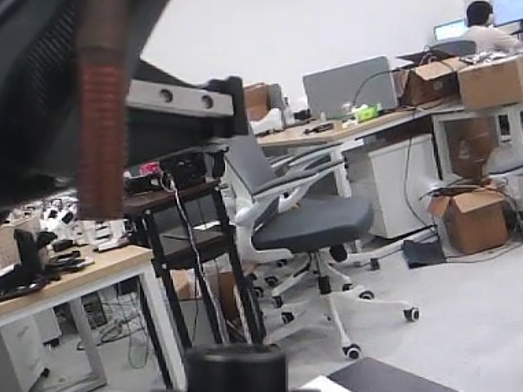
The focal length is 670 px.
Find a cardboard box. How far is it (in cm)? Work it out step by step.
Location: (503, 81)
Opposite edges: (492, 62), (501, 105)
Size in the image = sqrt((501 - 492)^2 + (105 - 62)^2) = 44 px
Physical size: about 19.0 cm
Depth = focal length * physical size / size in the image = 670 * 19.0 / 44 = 289.3 cm
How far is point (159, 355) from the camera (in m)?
2.065
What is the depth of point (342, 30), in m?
4.719
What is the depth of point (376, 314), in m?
2.790
